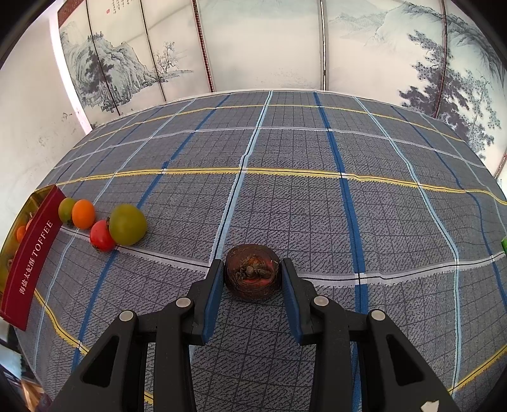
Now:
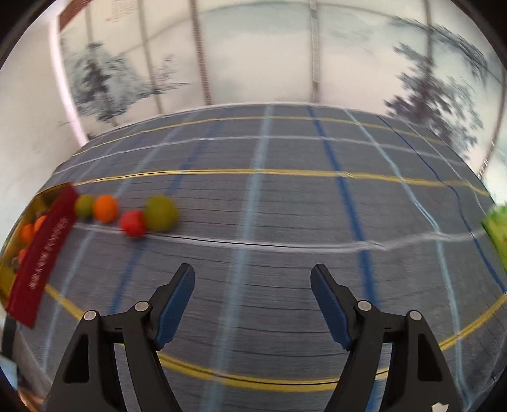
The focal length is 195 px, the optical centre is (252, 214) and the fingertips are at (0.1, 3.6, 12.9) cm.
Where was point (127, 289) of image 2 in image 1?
[95, 306]
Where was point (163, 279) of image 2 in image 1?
[125, 299]
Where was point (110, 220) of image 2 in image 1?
[87, 226]
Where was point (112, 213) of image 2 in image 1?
[88, 219]
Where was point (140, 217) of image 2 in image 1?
[107, 227]
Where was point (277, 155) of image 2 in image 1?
[270, 150]
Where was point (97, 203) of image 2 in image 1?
[75, 208]
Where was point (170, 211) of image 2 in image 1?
[138, 221]
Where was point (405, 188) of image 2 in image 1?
[421, 196]
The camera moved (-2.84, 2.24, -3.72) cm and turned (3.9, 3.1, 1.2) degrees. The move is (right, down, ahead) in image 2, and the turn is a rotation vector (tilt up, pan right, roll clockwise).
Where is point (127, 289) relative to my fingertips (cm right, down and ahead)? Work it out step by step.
Match in image 1: (95, 306)
Lens distortion: too large to triangulate
Estimated depth ≈ 13.9 cm
Right of the camera ≈ -11.1 cm
Down from the camera ≈ 6.7 cm
From the fingertips = (right, down, depth) - fingertips = (-11.1, 6.7, 13.9) - (0.1, 3.6, 12.9) = (-11.2, 3.1, 1.0) cm
Between the fingers? no
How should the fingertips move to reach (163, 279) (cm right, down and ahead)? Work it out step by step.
Match in image 1: (125, 299)
Lens distortion: too large to triangulate
Estimated depth ≈ 14.7 cm
Right of the camera ≈ -7.5 cm
Down from the camera ≈ 5.5 cm
From the fingertips = (right, down, depth) - fingertips = (-7.5, 5.5, 14.7) - (0.1, 3.6, 12.9) = (-7.6, 1.9, 1.8) cm
Between the fingers? no
